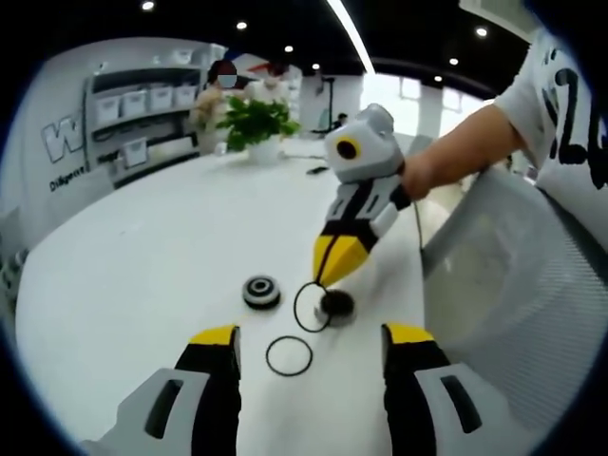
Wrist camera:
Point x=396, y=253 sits 12.0 in from the camera.
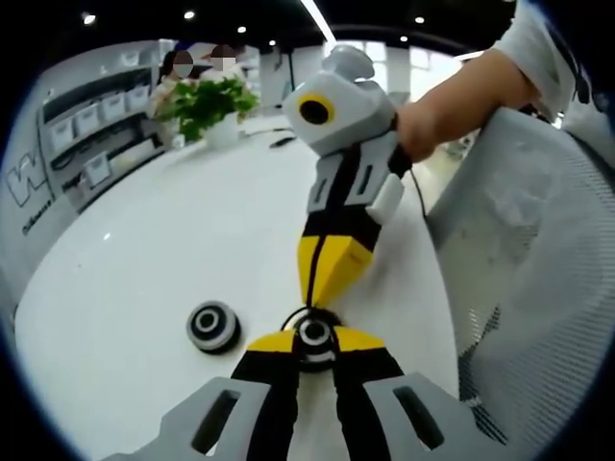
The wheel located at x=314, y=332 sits 4.8 in from the camera.
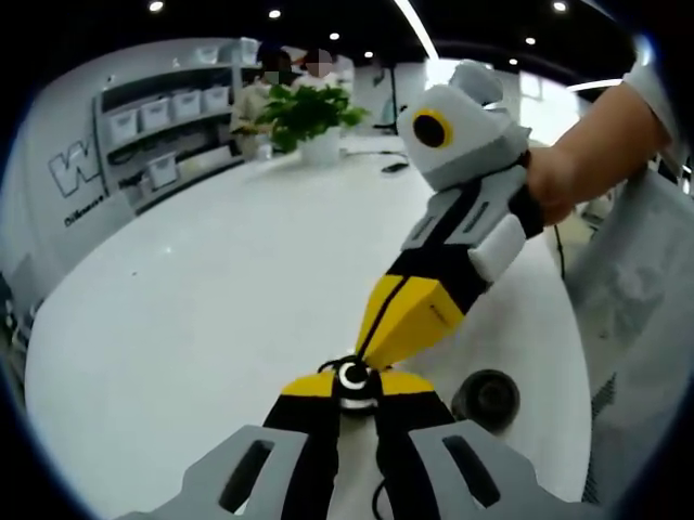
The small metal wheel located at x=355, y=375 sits 4.8 in from the camera.
